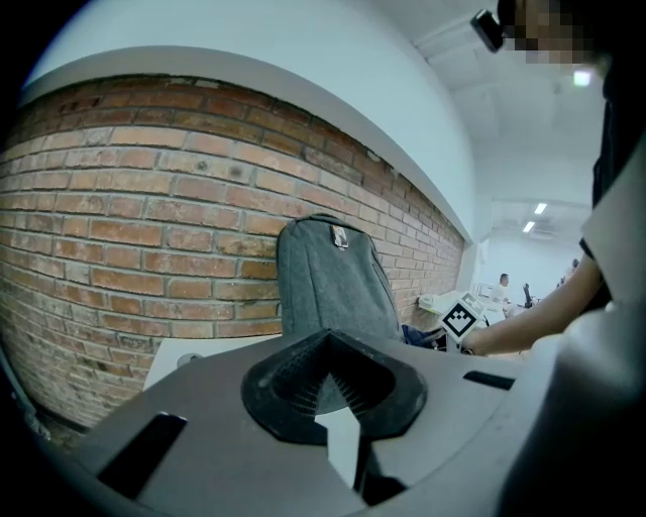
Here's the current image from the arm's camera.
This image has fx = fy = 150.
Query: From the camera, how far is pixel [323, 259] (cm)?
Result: 32.8 cm
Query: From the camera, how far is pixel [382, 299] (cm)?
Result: 30.6 cm
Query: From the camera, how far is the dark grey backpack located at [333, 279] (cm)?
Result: 29.6 cm
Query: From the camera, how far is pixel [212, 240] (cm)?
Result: 31.0 cm
